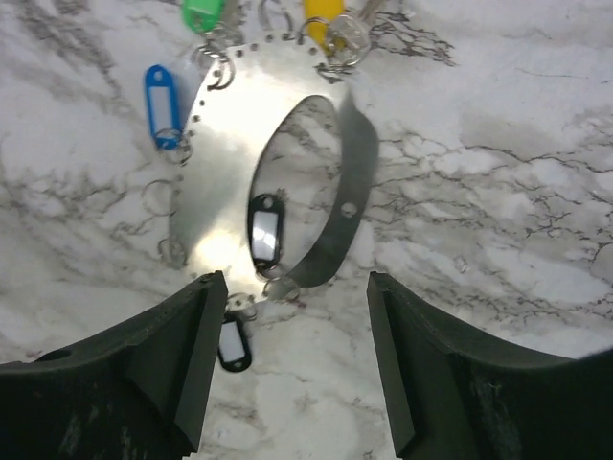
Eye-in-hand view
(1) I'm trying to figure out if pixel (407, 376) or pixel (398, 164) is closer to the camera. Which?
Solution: pixel (407, 376)
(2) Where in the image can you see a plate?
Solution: (228, 152)
